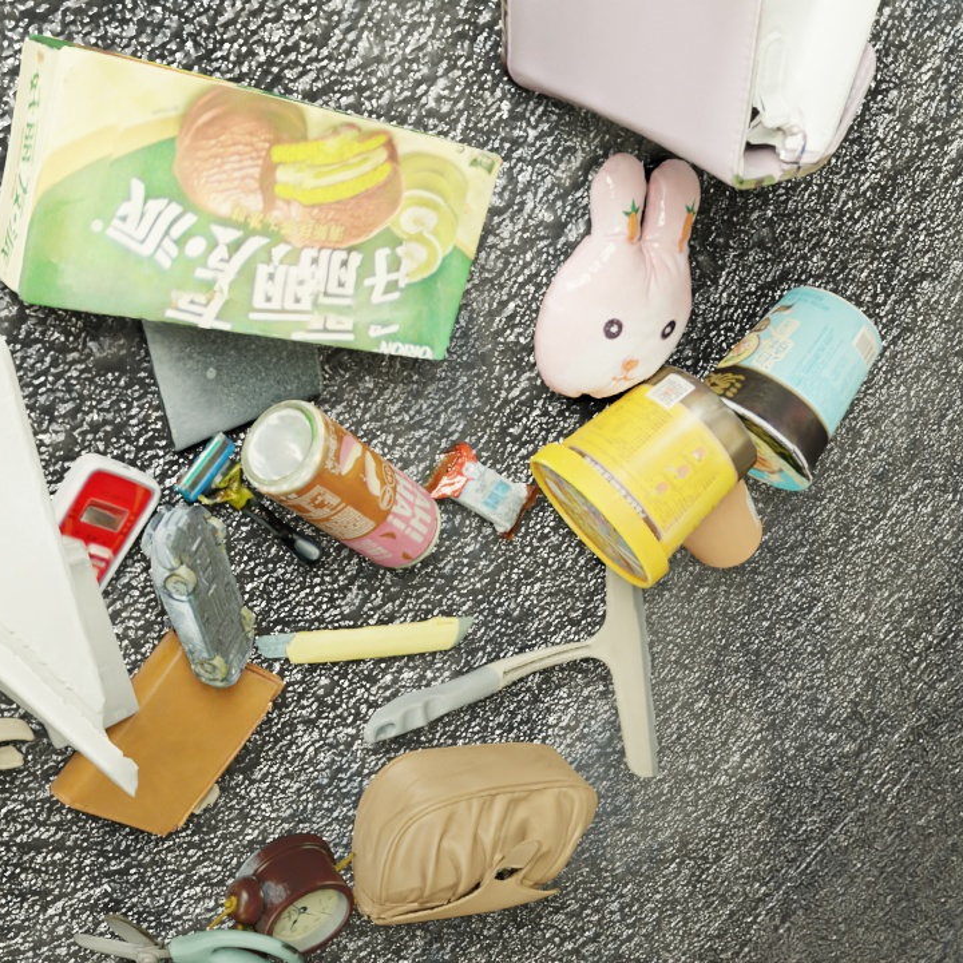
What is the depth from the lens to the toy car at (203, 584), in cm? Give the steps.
Edge pixels: (172, 507), (230, 686)
Actual size across the line of sight: about 11.2 cm
Size in the image = sqrt((230 - 172)^2 + (686 - 507)^2) = 188 px
Focal length: about 1230 px
Depth = focal length * actual size / size in the image = 1230 * 11.2 / 188 = 73.3 cm
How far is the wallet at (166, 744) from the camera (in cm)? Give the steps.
Edge pixels: (256, 665), (131, 827)
Actual size across the line of sight: about 13.3 cm
Size in the image = sqrt((256 - 131)^2 + (827 - 665)^2) = 205 px
Depth = focal length * actual size / size in the image = 1230 * 13.3 / 205 = 79.8 cm
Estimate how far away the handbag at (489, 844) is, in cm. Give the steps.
Edge pixels: (354, 819), (593, 819)
Actual size across the line of sight: about 18.9 cm
Size in the image = 593 - 354 = 239 px
Depth = focal length * actual size / size in the image = 1230 * 18.9 / 239 = 97.3 cm
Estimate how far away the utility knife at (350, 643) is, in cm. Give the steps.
Edge pixels: (259, 652), (467, 631)
Actual size across the line of sight: about 14.6 cm
Size in the image = sqrt((467 - 259)^2 + (652 - 631)^2) = 209 px
Depth = focal length * actual size / size in the image = 1230 * 14.6 / 209 = 85.9 cm
